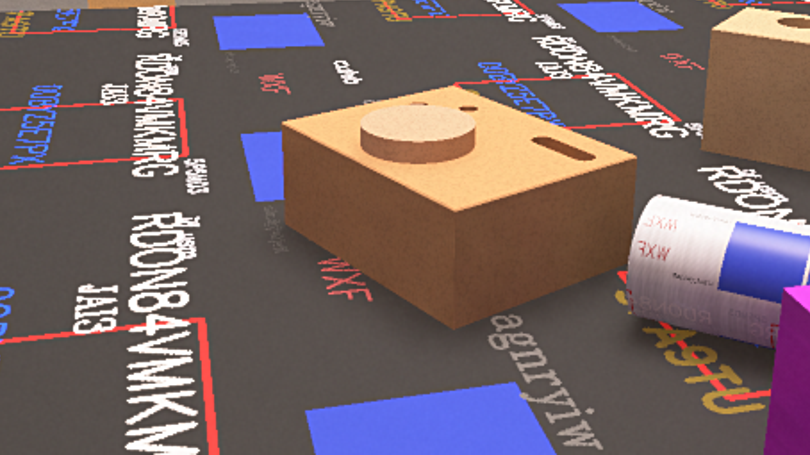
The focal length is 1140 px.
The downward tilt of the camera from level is 24 deg.
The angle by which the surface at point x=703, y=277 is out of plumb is 18 deg.
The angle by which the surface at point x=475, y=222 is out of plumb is 0 deg.
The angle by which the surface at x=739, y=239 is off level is 31 deg.
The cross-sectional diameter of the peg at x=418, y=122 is 3cm.
